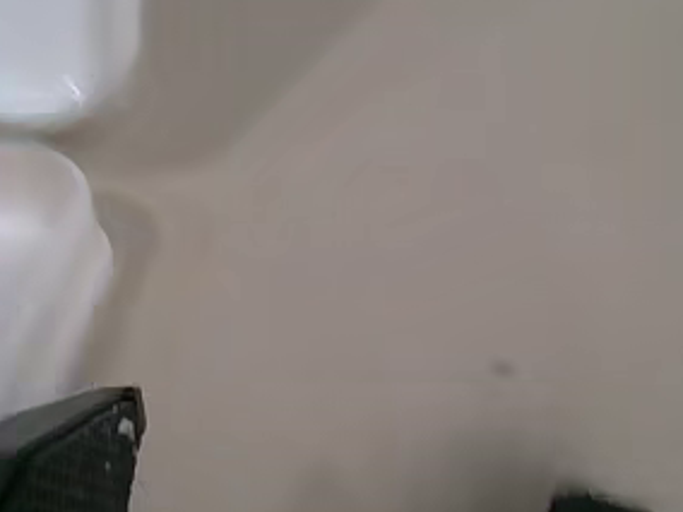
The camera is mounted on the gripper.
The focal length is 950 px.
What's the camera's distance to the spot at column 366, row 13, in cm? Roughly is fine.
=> It's 28 centimeters away.
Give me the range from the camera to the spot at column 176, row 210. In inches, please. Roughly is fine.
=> 8 inches, roughly.
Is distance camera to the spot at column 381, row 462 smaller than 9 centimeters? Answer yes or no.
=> No.
